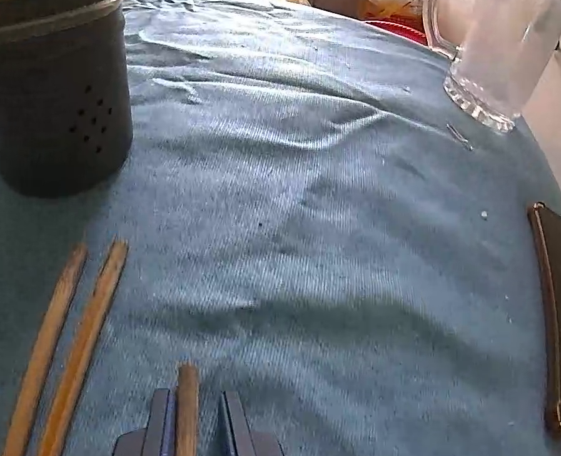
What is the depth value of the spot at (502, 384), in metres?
0.150 metres.

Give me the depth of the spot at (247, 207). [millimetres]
176 millimetres.

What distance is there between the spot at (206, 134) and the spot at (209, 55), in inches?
4.0 inches.

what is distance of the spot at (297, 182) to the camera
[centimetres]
19.4 centimetres.

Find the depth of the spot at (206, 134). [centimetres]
20.4 centimetres.

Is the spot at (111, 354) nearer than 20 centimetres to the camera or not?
Yes.

